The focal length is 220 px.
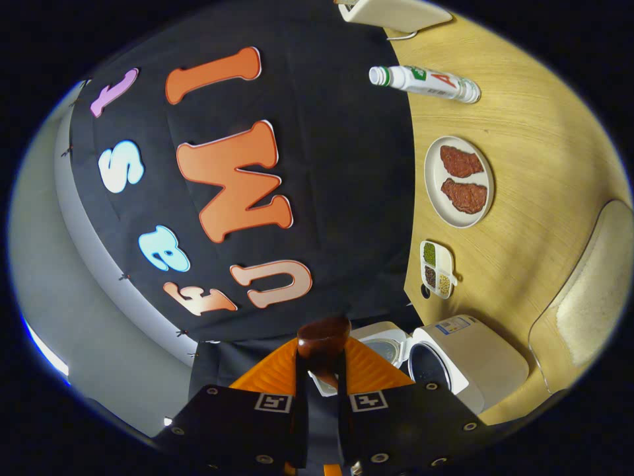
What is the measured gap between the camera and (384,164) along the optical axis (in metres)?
0.617

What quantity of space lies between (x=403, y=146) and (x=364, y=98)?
8.45 inches

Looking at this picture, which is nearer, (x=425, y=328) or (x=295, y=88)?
(x=425, y=328)

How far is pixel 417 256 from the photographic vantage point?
2.295 feet

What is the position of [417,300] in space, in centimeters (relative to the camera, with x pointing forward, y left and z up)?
(75.9, -40.8, -28.6)

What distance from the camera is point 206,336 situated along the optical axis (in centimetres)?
113.0

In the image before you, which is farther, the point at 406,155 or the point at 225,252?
the point at 225,252

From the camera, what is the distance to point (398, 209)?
0.721 metres

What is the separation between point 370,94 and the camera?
0.471 metres

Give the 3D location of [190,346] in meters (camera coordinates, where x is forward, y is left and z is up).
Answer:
(1.177, 0.950, -0.908)

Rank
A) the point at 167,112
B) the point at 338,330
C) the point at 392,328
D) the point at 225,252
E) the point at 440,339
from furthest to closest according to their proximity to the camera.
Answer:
the point at 225,252 → the point at 167,112 → the point at 392,328 → the point at 440,339 → the point at 338,330

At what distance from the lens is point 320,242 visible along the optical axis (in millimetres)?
774

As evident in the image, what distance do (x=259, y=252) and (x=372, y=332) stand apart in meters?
0.540

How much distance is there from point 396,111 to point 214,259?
34.75 inches

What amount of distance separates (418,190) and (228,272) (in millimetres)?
793

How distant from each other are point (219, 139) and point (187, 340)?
1.516 m

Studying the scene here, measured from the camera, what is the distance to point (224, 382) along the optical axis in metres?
0.856

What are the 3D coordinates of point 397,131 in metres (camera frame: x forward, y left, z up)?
(0.547, -0.250, 0.379)

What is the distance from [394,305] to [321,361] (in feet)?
3.747

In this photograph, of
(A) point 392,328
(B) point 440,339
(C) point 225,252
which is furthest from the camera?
(C) point 225,252

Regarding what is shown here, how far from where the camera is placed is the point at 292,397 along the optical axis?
6.4 centimetres

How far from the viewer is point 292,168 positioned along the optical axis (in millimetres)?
601
